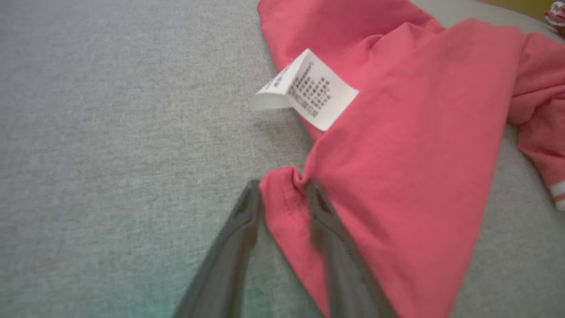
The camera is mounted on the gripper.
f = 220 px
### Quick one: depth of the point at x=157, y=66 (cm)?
13.4 cm

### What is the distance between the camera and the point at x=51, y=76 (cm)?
12.0 cm

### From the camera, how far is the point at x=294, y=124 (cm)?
12.3 cm

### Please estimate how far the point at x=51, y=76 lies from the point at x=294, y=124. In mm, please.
147 mm

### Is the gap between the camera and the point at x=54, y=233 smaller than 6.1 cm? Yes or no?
No

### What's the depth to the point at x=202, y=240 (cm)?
9.0 cm

